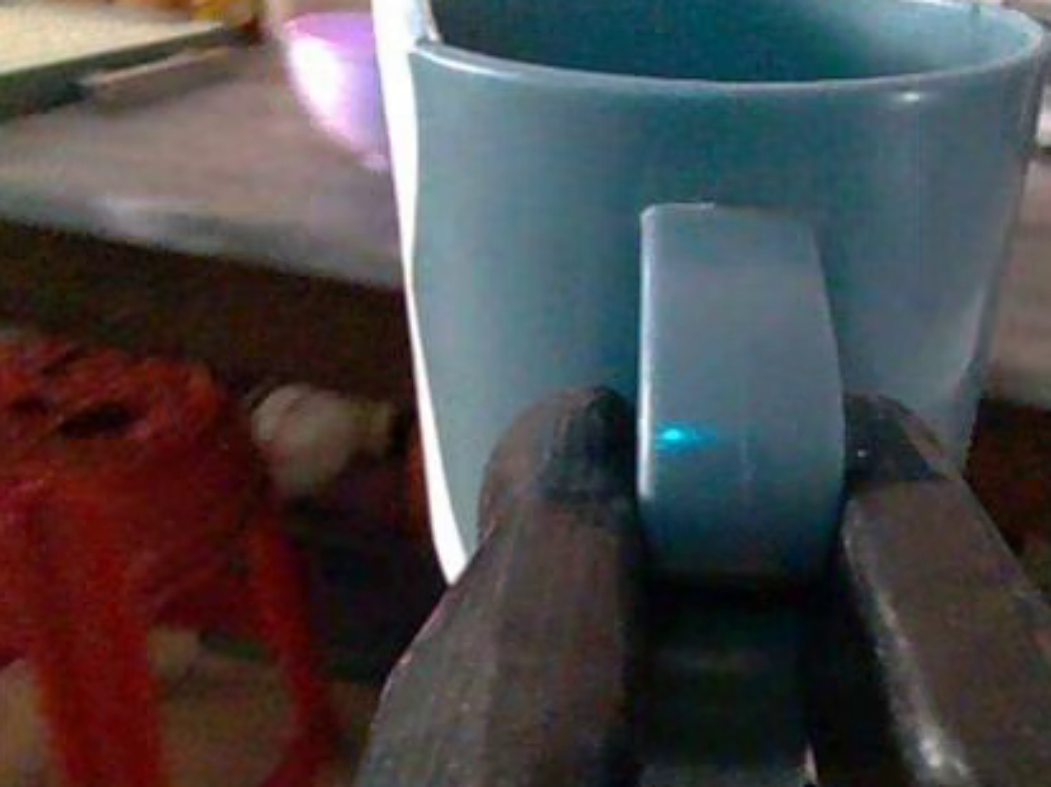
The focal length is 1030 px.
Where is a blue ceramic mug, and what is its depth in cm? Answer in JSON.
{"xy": [851, 112], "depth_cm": 9.7}
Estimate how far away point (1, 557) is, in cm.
60.8
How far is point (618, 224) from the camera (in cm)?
10.0
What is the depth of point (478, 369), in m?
0.118
